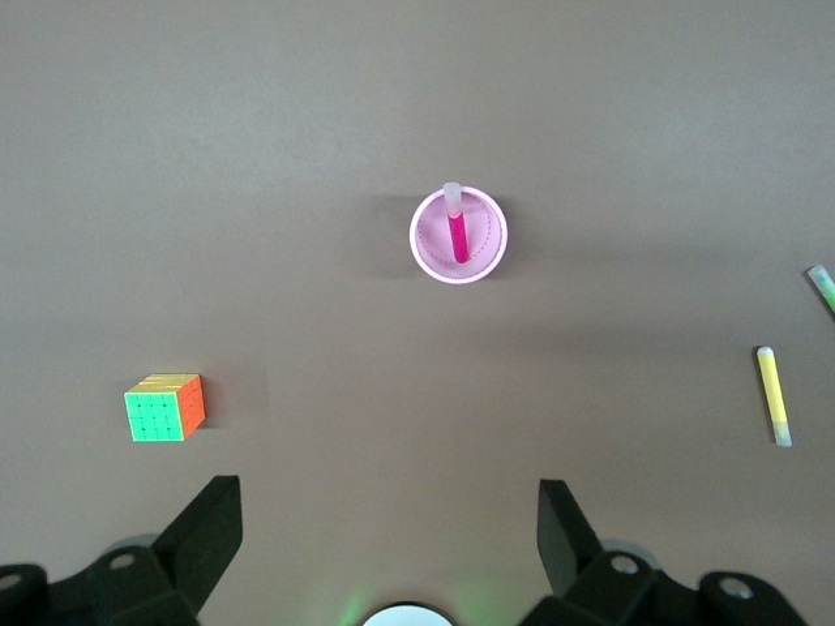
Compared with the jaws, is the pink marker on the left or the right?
right
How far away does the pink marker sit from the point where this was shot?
approx. 442 mm
